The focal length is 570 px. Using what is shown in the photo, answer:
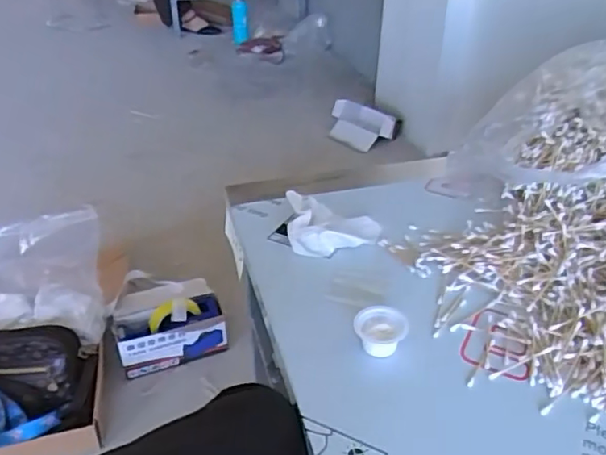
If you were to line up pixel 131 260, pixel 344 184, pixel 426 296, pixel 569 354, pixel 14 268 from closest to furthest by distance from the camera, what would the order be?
pixel 569 354 → pixel 426 296 → pixel 344 184 → pixel 14 268 → pixel 131 260

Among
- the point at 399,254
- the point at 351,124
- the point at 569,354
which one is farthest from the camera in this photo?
the point at 351,124

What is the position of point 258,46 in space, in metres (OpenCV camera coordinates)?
(-0.212, -0.863, 2.753)

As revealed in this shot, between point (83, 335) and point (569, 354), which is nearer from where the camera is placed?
point (569, 354)

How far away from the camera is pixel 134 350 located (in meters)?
1.111

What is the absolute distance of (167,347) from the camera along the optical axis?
1.137m

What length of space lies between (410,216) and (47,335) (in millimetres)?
684

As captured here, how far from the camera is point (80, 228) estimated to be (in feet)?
3.302

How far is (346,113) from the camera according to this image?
2.096m

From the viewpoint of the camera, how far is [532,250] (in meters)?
0.682

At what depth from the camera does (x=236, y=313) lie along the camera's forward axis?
1.310 metres

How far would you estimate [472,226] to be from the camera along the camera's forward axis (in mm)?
735

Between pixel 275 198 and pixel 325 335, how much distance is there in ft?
0.900

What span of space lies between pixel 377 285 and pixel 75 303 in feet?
2.170

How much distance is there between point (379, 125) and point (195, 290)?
3.311 feet

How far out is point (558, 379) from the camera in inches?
21.44

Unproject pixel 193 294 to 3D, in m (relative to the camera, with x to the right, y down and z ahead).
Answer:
(-0.228, 0.139, 1.213)

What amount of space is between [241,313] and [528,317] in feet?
2.636

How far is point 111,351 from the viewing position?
43.95 inches

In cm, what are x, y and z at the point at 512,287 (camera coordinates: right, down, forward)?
(24.2, 6.9, 65.2)

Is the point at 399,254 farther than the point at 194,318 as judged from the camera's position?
No

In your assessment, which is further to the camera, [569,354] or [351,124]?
[351,124]

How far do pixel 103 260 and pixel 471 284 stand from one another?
1.016 meters
